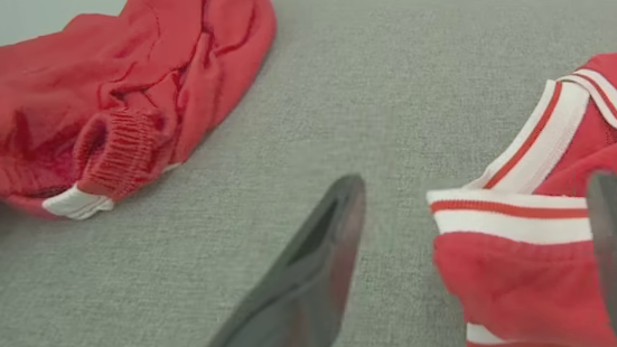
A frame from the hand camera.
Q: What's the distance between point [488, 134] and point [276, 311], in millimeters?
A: 202 mm
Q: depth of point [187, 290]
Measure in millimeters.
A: 229 mm
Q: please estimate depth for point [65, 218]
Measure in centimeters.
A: 27.3 cm
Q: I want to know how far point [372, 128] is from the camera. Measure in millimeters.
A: 280 mm
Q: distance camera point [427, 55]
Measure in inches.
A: 13.1 in
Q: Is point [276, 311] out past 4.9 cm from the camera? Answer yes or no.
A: yes
